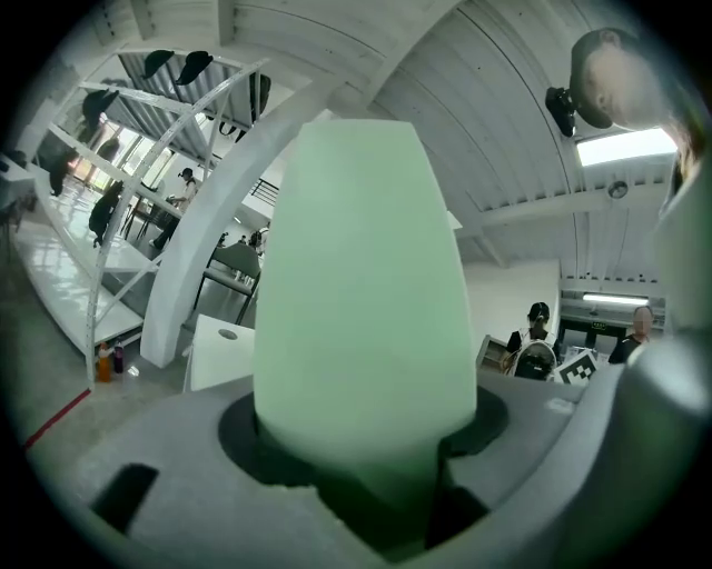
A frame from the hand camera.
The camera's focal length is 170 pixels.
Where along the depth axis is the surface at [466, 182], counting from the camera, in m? 1.683 m
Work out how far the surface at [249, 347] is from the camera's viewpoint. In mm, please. 413 mm
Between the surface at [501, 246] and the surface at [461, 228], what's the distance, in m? 0.931 m
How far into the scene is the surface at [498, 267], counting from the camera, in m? 2.607 m
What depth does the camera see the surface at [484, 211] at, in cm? 190.1 cm
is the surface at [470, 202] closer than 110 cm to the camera no
